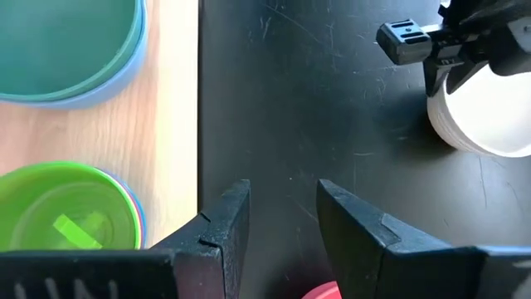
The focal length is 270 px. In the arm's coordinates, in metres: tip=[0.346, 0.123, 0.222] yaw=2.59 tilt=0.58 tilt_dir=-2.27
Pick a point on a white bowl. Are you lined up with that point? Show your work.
White bowl: at (479, 116)
Spot straight below the gripper: (255, 203)
Gap right in the image ~ 0.310 m
Gap up in the image ~ 0.118 m
Image right, in the arm's axes = (cos(yaw), sin(yaw)) = (cos(2.59), sin(2.59)) = (-0.852, 0.524)
Image up, in the arm's axes = (-sin(yaw), cos(yaw)) = (-0.524, -0.852)
Move = gap right * image right + gap up * image up = 0.310 * (-0.852, 0.524) + 0.118 * (-0.524, -0.852) = (-0.326, 0.062) m
Target = tip + move = (0.346, 0.123) + (-0.326, 0.062) = (0.020, 0.185) m
Length of the move = sqrt((-0.326)**2 + 0.062**2) = 0.332 m
Lined up (within 0.02 m)? 0.332 >= 0.02, so no
